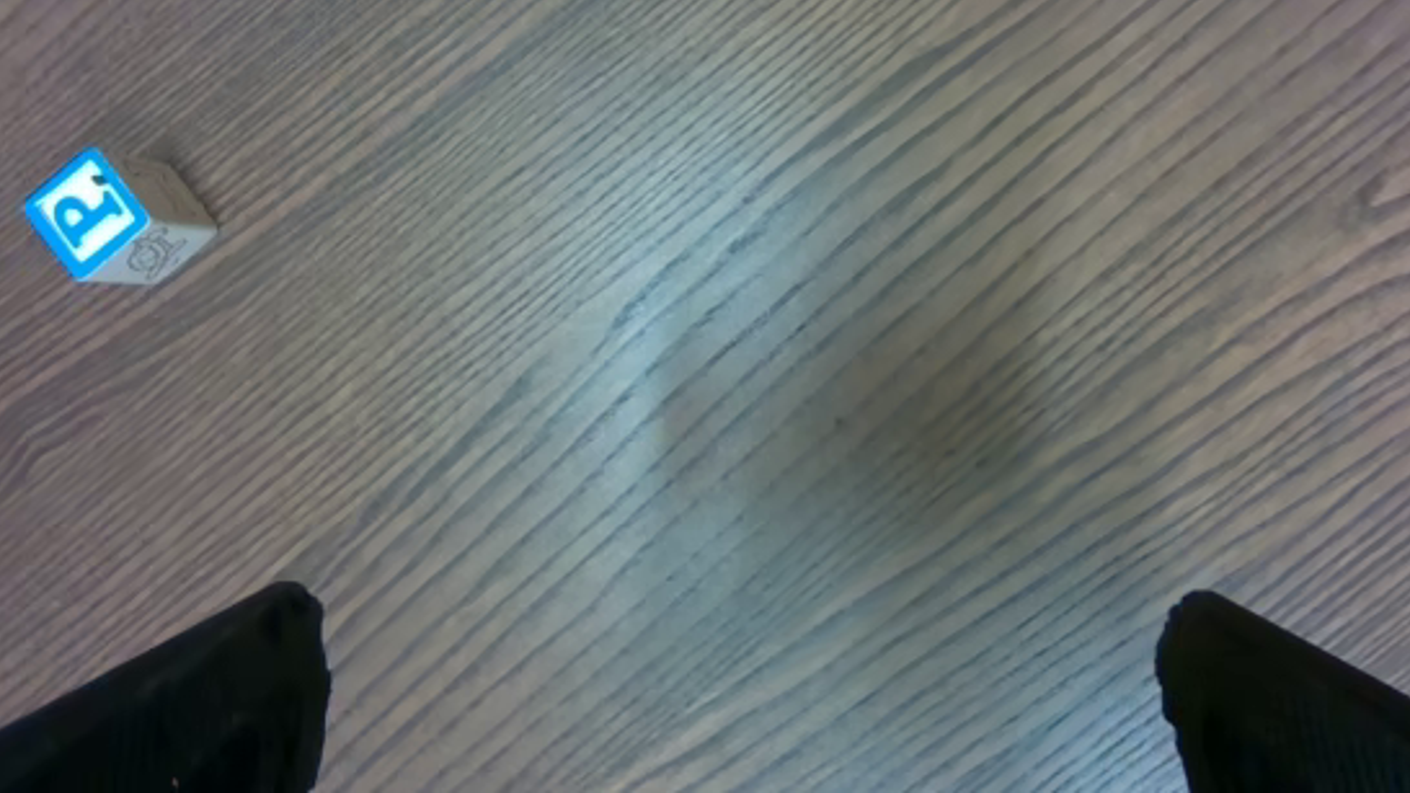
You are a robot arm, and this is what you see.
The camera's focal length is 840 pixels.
The distance between the lens and the blue-faced cube is 10 in.
